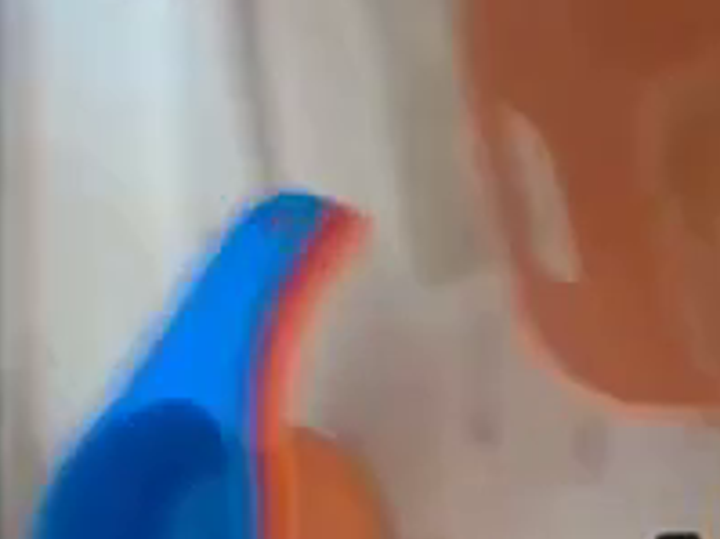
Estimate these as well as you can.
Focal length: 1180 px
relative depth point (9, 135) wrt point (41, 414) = 77 mm
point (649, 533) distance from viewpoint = 282 mm
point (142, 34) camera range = 494 mm
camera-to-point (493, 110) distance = 271 mm
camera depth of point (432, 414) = 339 mm
